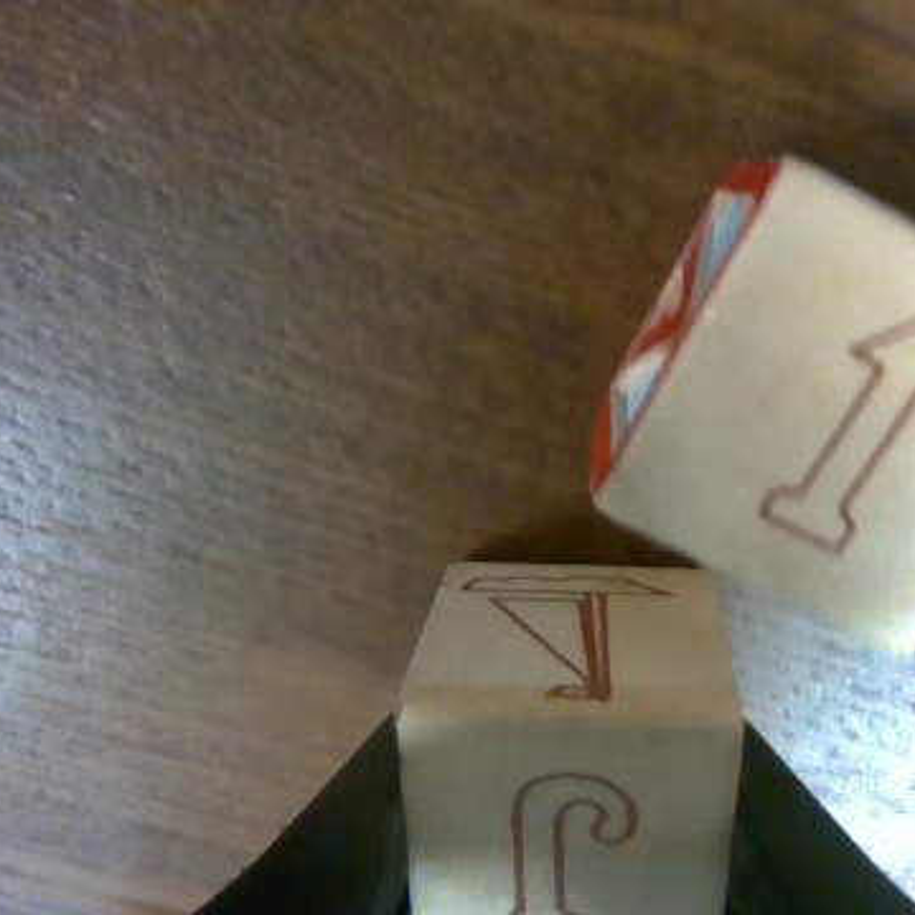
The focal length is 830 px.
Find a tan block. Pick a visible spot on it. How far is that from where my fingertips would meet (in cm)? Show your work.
Where the fingertips would meet: at (560, 757), depth ≈ 9.5 cm
Tan block: at (573, 720), depth ≈ 7.2 cm
Ahead = object depth - fingertip depth = 7.2 - 9.5 = -2.3 cm
Right of the fingertips ≈ 0.1 cm
Down from the fingertips ≈ -1.2 cm
Total distance = √(ahead² + right² + down²) = √((-2.3)² + 0.1² + (-1.2)²) = 2.6 cm
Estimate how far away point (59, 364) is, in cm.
9.7
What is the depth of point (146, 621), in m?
0.11
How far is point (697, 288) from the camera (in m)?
0.07
